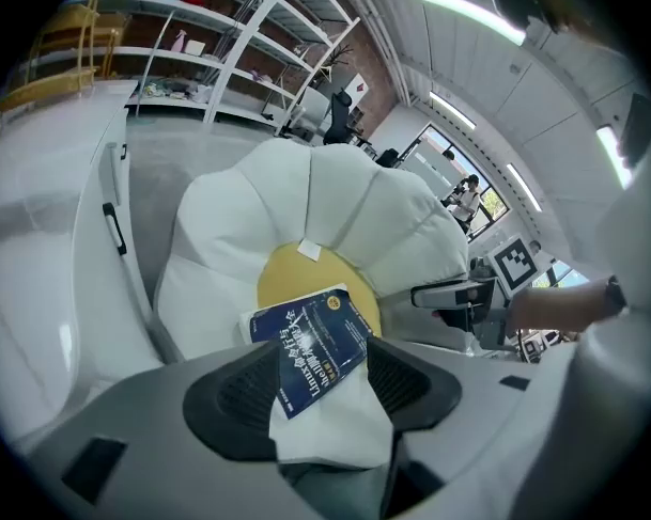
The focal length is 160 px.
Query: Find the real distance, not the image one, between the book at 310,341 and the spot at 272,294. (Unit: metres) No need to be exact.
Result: Estimated: 0.12 m.
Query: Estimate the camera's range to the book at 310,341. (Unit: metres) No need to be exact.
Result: The book at 310,341 sits about 0.27 m away.
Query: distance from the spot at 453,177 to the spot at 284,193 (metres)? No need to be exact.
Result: My estimate is 1.07 m.
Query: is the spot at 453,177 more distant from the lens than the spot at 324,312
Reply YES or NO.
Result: YES
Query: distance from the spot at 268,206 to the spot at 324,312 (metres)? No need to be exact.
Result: Estimated: 0.26 m.
